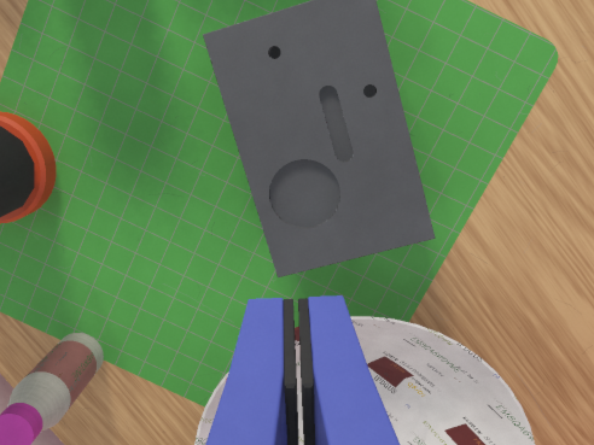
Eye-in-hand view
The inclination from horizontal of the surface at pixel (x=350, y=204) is 0 degrees.
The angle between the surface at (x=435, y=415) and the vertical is 50 degrees.
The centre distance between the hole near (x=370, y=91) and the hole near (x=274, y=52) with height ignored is 7 centimetres.
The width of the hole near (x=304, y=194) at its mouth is 5 centimetres.
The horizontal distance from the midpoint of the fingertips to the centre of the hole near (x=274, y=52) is 6 centimetres.
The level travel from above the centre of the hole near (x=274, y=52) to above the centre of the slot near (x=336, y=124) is 6 centimetres.
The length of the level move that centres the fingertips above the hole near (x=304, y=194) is 4 centimetres.
